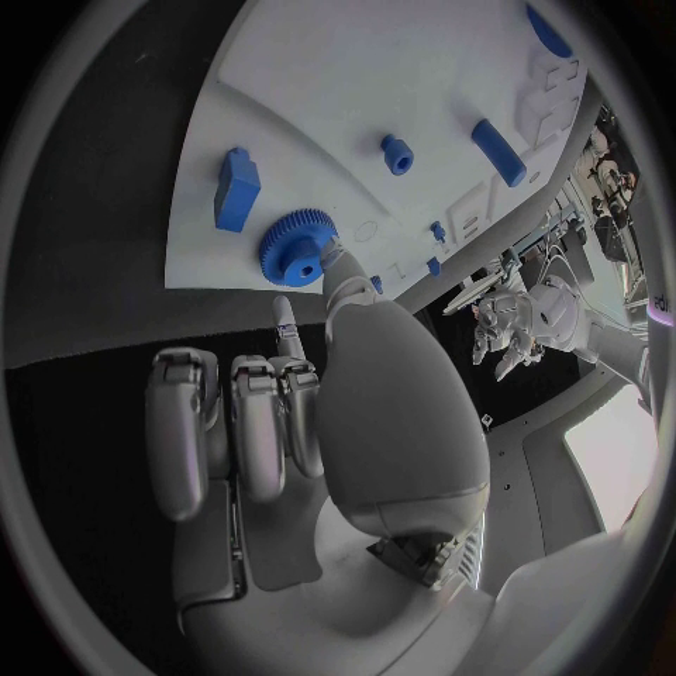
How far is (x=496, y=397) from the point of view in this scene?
202.5 cm

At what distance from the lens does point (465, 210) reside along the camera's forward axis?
166 mm

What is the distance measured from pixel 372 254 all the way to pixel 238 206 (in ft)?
0.528

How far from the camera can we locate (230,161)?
5.5cm

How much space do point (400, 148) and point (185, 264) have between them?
13.6 centimetres

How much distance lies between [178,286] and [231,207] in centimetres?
9.0

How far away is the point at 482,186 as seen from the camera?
14.1 cm

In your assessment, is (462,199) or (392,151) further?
(462,199)

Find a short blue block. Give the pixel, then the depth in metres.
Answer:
(237,188), 0.056 metres

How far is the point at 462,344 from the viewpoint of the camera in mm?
2320

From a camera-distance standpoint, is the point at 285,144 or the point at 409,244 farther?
the point at 409,244

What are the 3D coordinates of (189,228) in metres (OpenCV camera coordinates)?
(-0.079, -0.048, 0.080)

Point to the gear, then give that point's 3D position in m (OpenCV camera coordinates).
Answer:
(293, 249), at (-0.025, -0.046, 0.117)

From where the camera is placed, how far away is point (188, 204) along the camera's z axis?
0.227ft

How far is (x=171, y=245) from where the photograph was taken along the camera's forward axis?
3.19 inches

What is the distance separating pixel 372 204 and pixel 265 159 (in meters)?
0.087

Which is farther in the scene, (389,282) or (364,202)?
(389,282)

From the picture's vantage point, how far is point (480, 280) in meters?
1.290

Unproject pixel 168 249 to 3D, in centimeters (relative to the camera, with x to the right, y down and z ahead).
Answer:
(-9.7, -4.1, 8.2)
